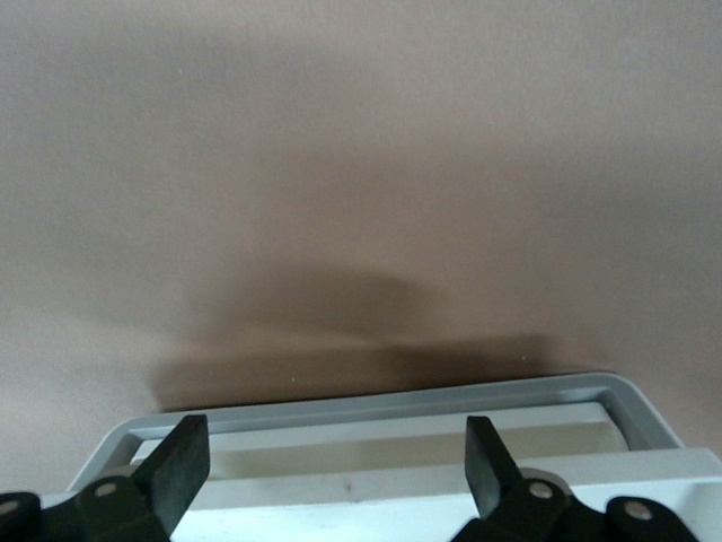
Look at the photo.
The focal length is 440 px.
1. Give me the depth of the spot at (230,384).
25.0 cm
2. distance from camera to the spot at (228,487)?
17.3 cm
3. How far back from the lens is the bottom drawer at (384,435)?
22.1 cm
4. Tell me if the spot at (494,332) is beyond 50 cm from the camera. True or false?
false
